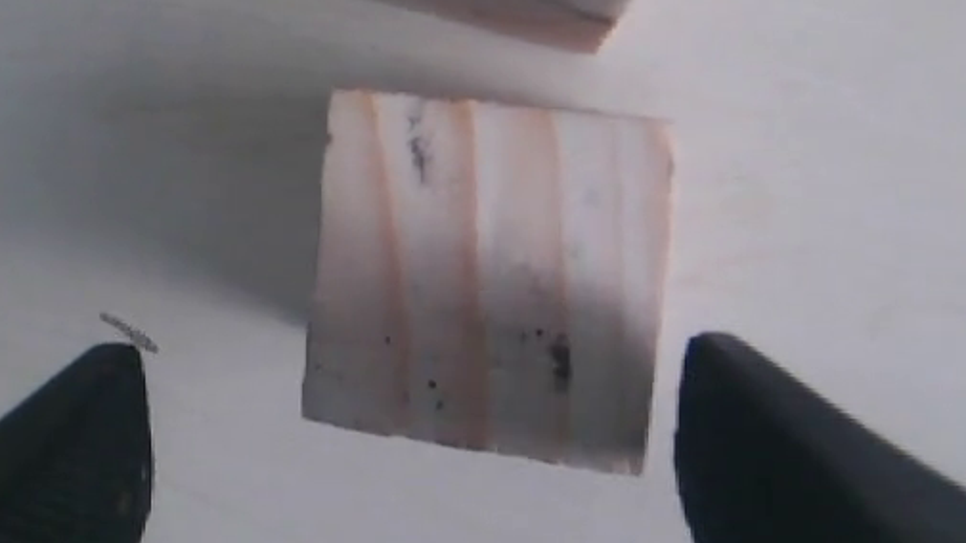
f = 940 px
Input: How wide is the tiny pale wood cube from the gripper's point of view (inches)?
Output: 1.9 in
